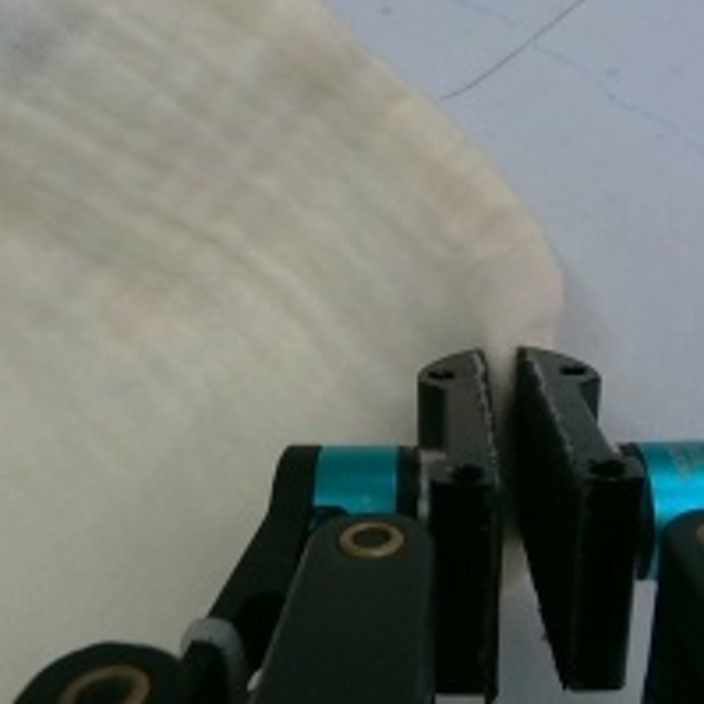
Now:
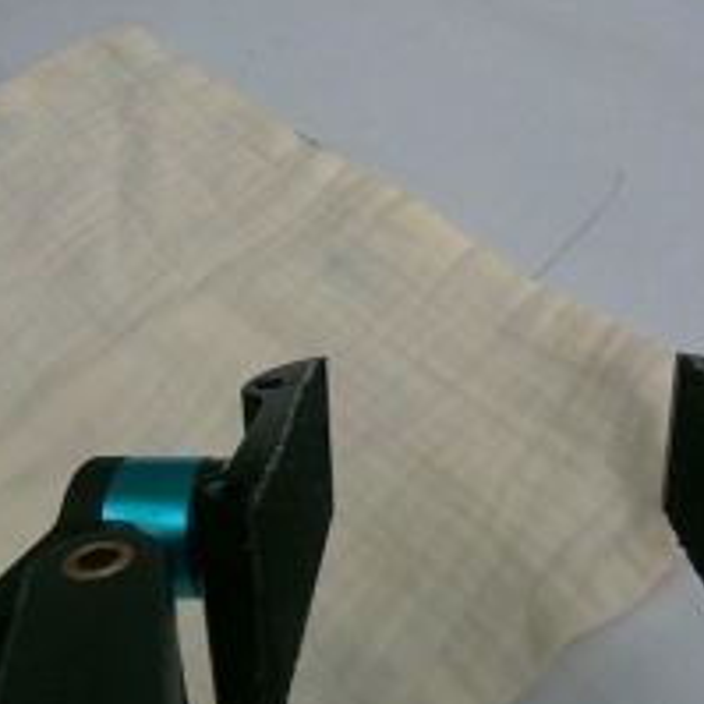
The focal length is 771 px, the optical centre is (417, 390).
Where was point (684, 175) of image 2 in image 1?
out of view
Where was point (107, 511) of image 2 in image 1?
on the gripper
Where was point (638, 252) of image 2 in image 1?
out of view
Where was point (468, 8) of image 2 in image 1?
out of view
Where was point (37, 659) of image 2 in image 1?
on the gripper
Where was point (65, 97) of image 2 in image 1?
out of view
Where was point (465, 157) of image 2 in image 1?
out of view
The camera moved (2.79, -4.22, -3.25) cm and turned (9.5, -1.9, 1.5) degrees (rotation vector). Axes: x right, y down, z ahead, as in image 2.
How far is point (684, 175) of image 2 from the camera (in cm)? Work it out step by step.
In image 1: out of view, so can't triangulate
Estimated depth ~ 22.4 cm
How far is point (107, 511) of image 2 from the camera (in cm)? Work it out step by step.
In image 1: it moves with the camera, so can't triangulate
Estimated depth ~ 7.8 cm
